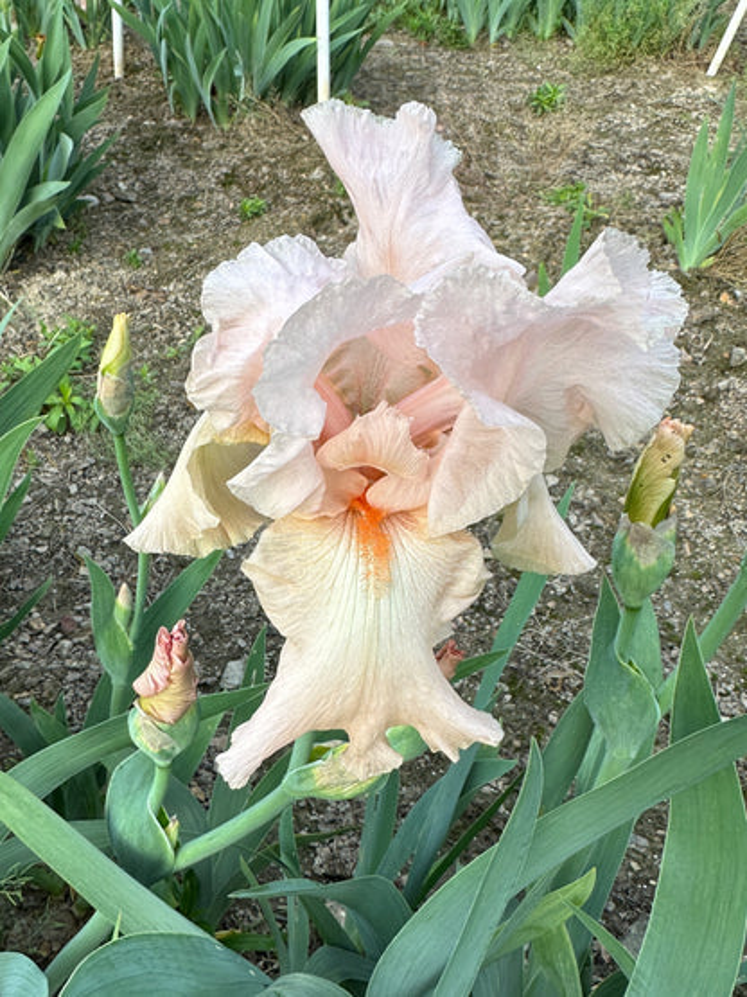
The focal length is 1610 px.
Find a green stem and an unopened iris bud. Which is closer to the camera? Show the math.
Green stem: pixel (135, 523), depth ≈ 49.4 cm
Unopened iris bud: pixel (650, 516), depth ≈ 41.9 cm
Comparison: 41.9 < 49.4
Answer: unopened iris bud
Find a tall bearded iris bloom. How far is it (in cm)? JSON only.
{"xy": [399, 435], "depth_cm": 39.6}
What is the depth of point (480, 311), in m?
0.37
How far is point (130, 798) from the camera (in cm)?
45.2
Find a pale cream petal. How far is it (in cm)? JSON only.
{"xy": [361, 636], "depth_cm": 38.8}
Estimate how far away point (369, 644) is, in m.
0.39
